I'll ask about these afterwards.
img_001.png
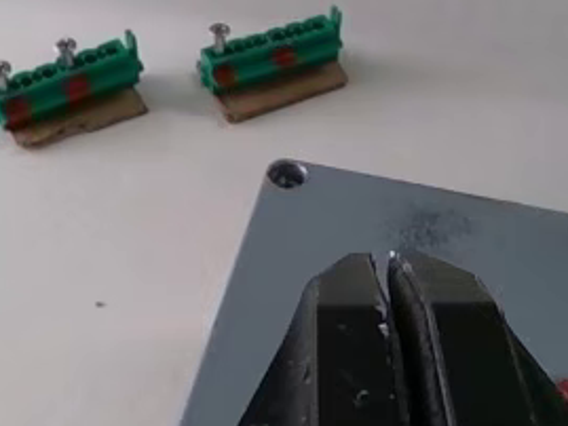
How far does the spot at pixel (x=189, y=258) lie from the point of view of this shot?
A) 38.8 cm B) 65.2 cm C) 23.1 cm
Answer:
C
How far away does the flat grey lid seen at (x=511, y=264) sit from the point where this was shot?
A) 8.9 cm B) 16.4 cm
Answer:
B
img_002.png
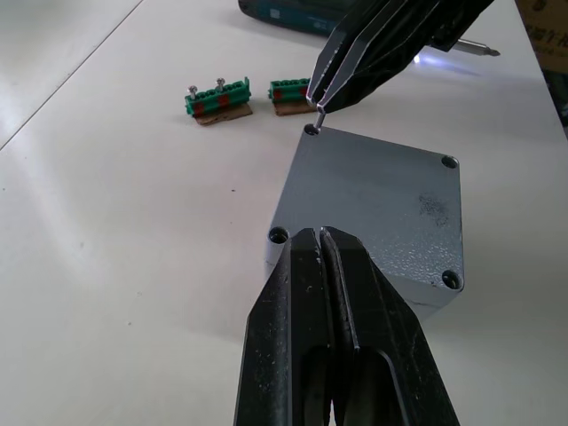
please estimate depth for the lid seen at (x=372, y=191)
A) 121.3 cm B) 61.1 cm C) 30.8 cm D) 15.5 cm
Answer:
D
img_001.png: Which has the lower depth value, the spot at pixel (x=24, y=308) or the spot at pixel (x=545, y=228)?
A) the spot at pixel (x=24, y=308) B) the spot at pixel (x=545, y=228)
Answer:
B
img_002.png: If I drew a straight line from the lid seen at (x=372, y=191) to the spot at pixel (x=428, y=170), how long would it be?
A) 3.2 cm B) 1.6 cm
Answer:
A
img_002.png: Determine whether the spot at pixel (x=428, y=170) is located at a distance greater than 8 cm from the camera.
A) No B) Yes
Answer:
B
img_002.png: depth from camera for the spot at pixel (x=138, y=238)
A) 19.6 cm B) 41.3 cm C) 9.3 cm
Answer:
A
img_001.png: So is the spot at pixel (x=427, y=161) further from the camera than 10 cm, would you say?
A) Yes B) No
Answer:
A
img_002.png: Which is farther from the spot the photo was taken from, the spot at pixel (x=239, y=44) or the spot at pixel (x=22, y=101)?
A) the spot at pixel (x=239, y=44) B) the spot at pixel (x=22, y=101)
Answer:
A
